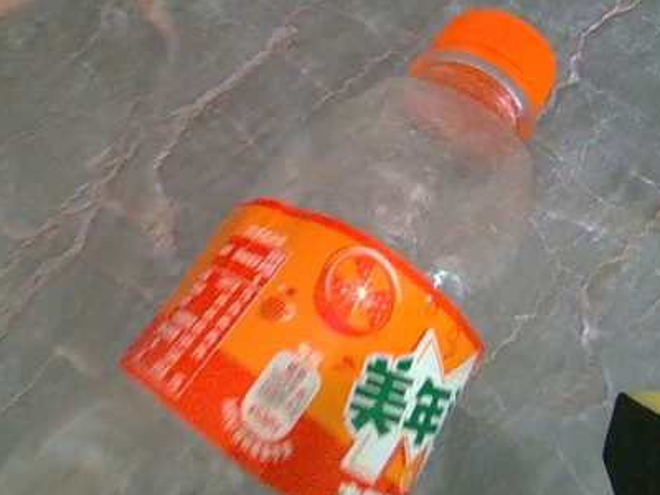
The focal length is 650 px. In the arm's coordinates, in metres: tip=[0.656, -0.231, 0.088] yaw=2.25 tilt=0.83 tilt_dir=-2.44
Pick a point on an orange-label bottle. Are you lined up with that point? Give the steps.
Orange-label bottle: at (302, 347)
Where the gripper would land, going straight down: (286, 425)
Gap right in the image ≈ 0.003 m
Gap up in the image ≈ 0.012 m
Image right, in the arm's axes = (cos(yaw), sin(yaw)) = (cos(2.25), sin(2.25)) = (-0.628, 0.778)
Image up, in the arm's axes = (-sin(yaw), cos(yaw)) = (-0.778, -0.628)
Move = gap right * image right + gap up * image up = 0.003 * (-0.628, 0.778) + 0.012 * (-0.778, -0.628) = (-0.011, -0.005) m
Goal = tip + move = (0.656, -0.231) + (-0.011, -0.005) = (0.645, -0.236) m
Length of the move = sqrt((-0.011)^2 + (-0.005)^2) = 0.012 m
Lined up (within 0.02 m)? 0.012 < 0.02, so yes
